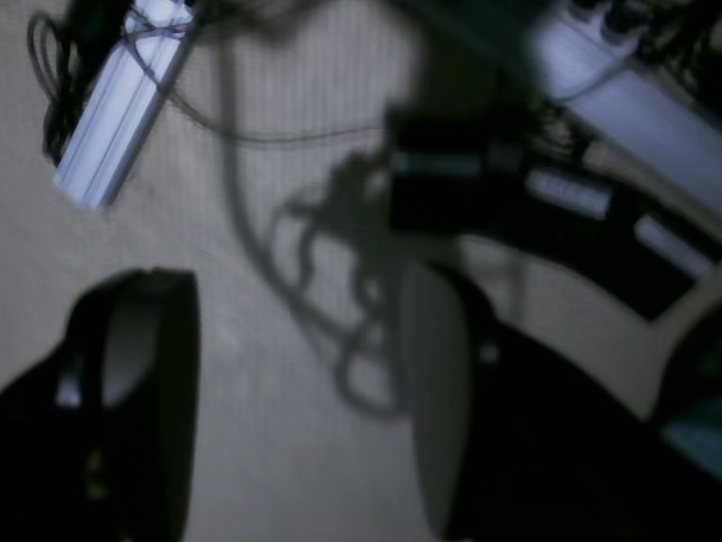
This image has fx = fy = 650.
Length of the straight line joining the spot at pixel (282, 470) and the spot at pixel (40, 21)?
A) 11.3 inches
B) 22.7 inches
B)
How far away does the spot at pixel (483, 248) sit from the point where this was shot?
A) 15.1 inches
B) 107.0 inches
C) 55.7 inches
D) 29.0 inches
D)
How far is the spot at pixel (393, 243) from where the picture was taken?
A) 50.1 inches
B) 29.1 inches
B)
